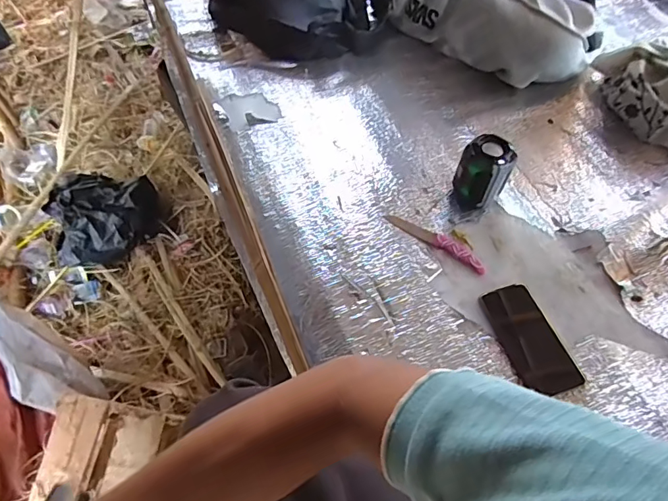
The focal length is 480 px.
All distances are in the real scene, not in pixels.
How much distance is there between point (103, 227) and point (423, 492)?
1.354 meters

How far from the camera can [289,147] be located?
90.3 cm

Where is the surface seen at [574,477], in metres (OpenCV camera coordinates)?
(0.091, 0.085, 0.182)

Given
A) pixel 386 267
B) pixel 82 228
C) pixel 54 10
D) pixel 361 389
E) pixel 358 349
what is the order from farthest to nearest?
1. pixel 54 10
2. pixel 82 228
3. pixel 386 267
4. pixel 358 349
5. pixel 361 389

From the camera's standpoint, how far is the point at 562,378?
643mm

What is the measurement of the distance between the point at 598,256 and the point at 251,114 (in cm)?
66.7

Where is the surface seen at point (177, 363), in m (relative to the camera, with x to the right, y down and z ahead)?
(-0.388, 0.280, 1.198)

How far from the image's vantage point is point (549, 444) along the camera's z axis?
0.198 metres

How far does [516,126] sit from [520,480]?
2.925 feet

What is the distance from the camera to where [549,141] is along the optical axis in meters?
0.954

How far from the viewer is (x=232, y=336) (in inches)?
47.75

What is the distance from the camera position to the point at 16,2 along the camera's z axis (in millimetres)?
2053

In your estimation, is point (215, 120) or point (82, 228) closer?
point (215, 120)

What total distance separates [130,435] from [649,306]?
0.854 metres

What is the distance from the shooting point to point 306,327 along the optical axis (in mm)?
708

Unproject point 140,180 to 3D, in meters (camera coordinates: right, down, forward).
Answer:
(-0.571, -0.205, 1.427)

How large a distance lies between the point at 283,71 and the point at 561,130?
23.01 inches

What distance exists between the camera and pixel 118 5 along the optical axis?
2007 mm

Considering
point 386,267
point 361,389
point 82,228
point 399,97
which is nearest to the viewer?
point 361,389

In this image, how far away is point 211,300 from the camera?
1.290 metres

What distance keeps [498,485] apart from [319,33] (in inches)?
39.05

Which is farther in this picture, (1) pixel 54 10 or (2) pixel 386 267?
(1) pixel 54 10

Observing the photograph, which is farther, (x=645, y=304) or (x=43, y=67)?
(x=43, y=67)
